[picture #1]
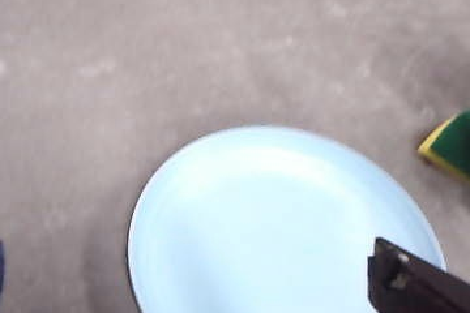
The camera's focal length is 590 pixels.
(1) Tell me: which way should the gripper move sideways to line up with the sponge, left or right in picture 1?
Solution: right
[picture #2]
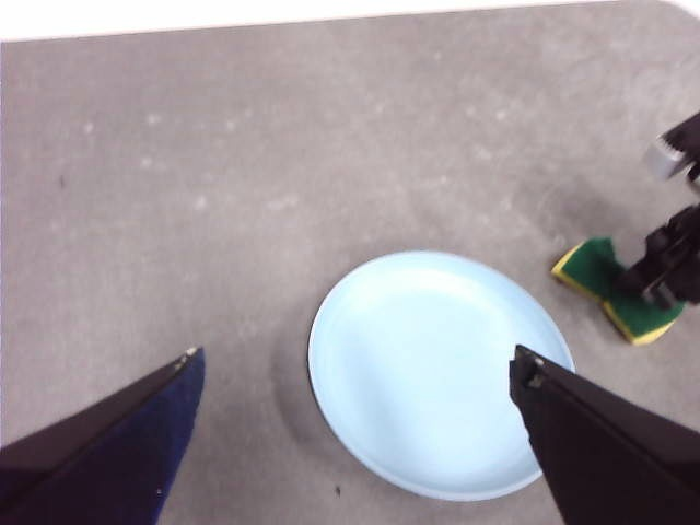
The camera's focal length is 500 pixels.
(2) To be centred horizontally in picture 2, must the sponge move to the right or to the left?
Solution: left
